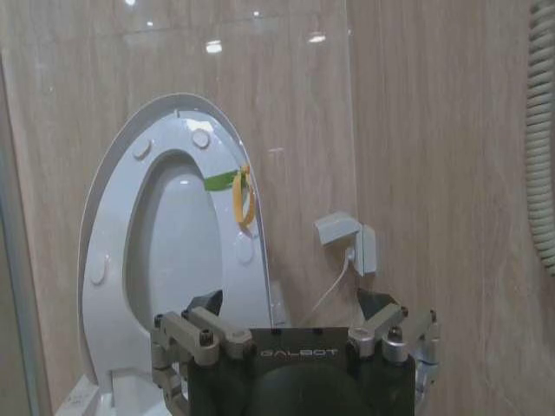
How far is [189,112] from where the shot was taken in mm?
677

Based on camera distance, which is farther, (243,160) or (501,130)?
(243,160)

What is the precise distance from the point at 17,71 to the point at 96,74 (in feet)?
0.824

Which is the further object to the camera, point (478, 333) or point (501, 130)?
point (478, 333)

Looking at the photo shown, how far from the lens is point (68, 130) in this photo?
93.8 centimetres

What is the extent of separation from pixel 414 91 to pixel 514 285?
12.39 inches

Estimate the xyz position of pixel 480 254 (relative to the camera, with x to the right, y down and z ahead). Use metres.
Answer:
(0.284, 0.045, 0.394)

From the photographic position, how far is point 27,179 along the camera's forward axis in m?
0.954

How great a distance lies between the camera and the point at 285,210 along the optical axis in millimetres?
981

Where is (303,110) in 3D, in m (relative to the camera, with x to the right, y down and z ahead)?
(0.080, -0.256, 0.947)

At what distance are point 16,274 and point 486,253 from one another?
131.0cm

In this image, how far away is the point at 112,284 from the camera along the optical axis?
588mm

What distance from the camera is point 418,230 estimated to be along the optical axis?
1.846 feet

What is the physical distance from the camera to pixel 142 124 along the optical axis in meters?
0.678

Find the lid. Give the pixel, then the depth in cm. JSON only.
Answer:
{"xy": [113, 216], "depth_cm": 61.9}

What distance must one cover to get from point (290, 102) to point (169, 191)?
47.2 cm

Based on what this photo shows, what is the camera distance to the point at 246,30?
909mm

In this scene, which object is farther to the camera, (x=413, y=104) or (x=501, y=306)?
(x=413, y=104)
